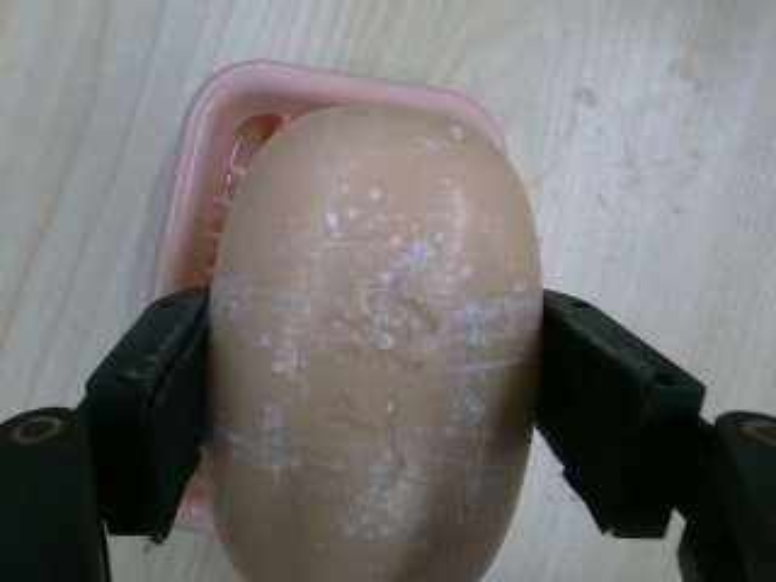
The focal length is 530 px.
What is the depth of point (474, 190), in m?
0.079
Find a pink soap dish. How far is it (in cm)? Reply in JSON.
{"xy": [260, 93], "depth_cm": 14.2}
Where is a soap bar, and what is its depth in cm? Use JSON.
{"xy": [374, 301], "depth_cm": 7.5}
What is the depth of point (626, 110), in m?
0.166
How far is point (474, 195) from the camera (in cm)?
7.8
